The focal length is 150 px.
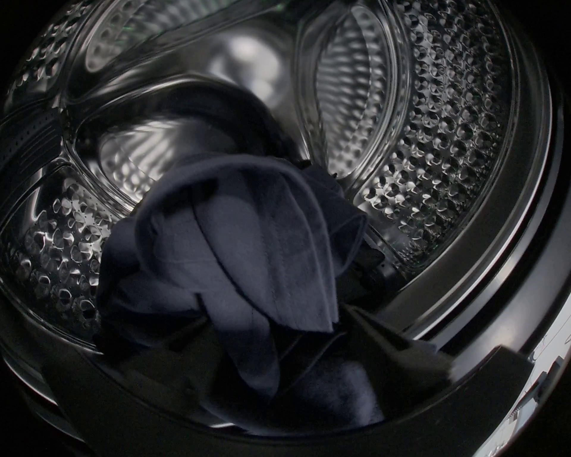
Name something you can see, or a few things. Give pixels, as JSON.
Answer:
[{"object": "drum", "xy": [451, 120]}]

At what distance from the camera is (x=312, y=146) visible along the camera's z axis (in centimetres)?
18.3

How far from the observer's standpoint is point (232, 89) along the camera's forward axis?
11.2 centimetres

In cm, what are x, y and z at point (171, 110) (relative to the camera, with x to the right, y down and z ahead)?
(-11.5, -11.8, 10.8)

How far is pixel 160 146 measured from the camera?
12.9cm

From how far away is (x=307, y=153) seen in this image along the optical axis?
18.3cm

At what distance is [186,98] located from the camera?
10.5 centimetres

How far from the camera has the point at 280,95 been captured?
130mm

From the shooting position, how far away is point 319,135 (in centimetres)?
18.1

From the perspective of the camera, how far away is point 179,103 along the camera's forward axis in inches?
4.18
